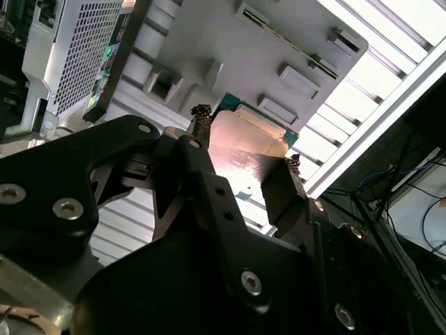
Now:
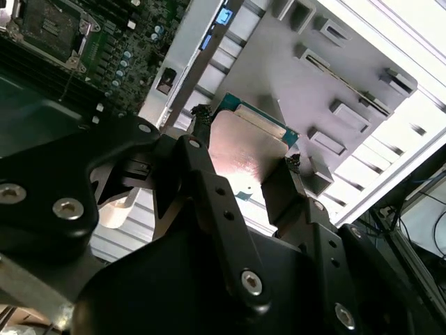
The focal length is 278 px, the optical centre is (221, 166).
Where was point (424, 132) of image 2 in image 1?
[381, 100]
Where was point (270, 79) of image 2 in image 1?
[211, 40]
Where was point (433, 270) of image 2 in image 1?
[423, 265]
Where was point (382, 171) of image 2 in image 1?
[340, 144]
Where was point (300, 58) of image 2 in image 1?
[236, 13]
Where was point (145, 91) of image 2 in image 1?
hidden
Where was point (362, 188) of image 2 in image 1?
[322, 163]
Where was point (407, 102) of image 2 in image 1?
[360, 67]
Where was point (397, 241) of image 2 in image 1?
[384, 234]
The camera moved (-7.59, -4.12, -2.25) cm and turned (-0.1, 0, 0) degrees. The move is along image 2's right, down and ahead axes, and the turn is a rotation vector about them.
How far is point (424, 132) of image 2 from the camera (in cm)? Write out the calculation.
In image 1: (381, 100)
Lens distortion: small
With the camera's turn undone = (381, 100) rotated by (0.1, 0, 0) degrees = (381, 99)
Disparity in x = 381 - 424 = -43 px
Pixels from centre = 381 - 221 = 160 px
Depth = (focal length × move right - pixels from centre × move ahead) / disparity = (278 × (-7.59) - 160 × (-2.25)) / (-43) = (-2110.02 - (-360)) / (-43) = -1750.02 / (-43) = 40.7 cm
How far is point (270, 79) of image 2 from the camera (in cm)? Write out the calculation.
In image 1: (211, 40)
Lens distortion: small
With the camera's turn undone = (211, 40) rotated by (0.1, 0, 0) degrees = (211, 39)
Disparity in x = 211 - 270 = -59 px
Pixels from centre = 211 - 221 = -10 px
Depth = (focal length × move right - pixels from centre × move ahead) / disparity = (278 × (-7.59) - (-10) × (-2.25)) / (-59) = (-2110.02 - 22.5) / (-59) = -2132.52 / (-59) = 36.1 cm
